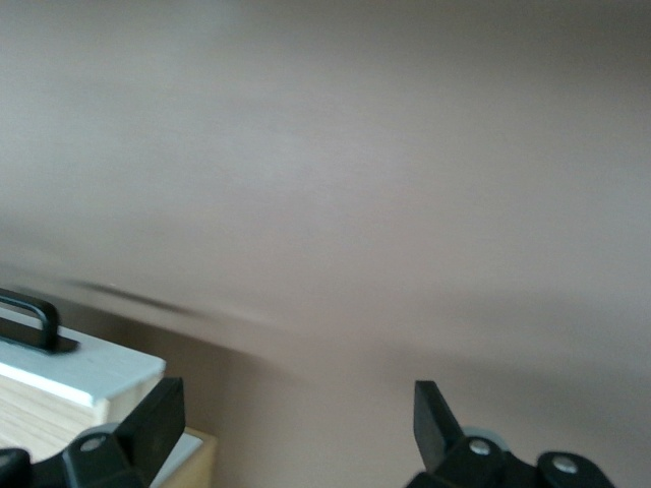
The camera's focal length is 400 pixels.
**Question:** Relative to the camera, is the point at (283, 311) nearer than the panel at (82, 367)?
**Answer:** No

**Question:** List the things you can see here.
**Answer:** There are two black gripper fingers, a light wooden box-like object with a pale top, a black handle and a plain greyish background surface.

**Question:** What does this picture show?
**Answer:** A wrist camera view shows black gripper fingers in front of a plain greyish surface, with a pale wooden box-like object with a black handle at the lower left.

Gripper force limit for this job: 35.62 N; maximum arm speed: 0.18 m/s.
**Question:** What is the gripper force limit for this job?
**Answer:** The gripper force limit is 35.62 N.

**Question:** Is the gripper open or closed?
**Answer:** Open

